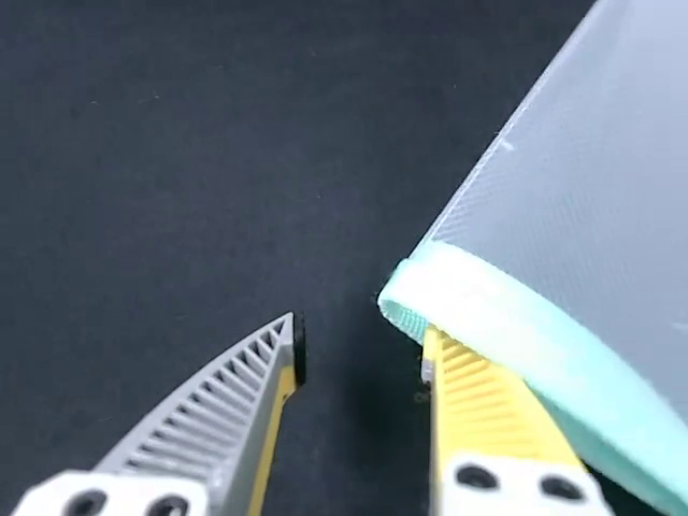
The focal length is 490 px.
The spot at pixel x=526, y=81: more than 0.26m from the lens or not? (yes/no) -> No
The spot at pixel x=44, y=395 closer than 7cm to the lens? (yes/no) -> No
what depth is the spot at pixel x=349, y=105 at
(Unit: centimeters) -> About 16.9cm
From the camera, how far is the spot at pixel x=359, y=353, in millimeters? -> About 145mm
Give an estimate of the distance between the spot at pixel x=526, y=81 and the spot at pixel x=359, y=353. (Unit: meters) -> About 0.103m
